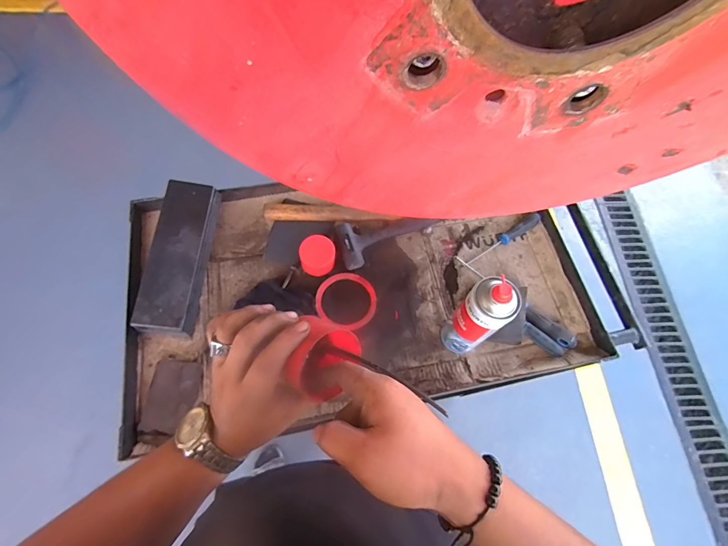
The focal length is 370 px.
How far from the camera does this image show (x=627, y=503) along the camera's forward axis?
4.011 ft

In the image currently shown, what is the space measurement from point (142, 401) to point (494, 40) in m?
0.686

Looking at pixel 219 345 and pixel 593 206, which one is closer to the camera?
pixel 219 345

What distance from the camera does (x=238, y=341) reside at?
304 mm

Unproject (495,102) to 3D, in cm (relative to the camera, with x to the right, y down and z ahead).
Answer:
(5.5, -7.1, 15.3)

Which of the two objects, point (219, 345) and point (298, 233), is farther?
point (298, 233)

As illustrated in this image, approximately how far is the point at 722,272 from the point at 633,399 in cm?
73.7

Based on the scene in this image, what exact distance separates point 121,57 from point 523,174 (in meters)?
0.180

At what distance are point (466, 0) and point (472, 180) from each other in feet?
0.316

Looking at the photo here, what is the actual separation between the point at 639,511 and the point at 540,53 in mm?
1601

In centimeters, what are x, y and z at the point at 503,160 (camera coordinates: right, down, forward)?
(6.9, -5.5, 18.2)

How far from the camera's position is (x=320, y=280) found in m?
0.696

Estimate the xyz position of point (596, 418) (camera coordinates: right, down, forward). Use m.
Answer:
(0.847, 0.529, 1.341)

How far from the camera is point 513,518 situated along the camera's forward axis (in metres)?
0.233

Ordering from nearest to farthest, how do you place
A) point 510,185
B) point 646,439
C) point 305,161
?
point 305,161, point 510,185, point 646,439

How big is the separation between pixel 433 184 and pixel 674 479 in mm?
1739

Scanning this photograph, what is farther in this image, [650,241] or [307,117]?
[650,241]

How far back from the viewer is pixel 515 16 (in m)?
0.153

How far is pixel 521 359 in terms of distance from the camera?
25.56 inches

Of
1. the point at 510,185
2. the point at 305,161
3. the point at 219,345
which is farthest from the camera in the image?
the point at 219,345

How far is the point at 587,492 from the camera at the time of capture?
4.102 ft

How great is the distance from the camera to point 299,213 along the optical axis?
0.721m

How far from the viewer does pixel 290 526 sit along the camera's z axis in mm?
306
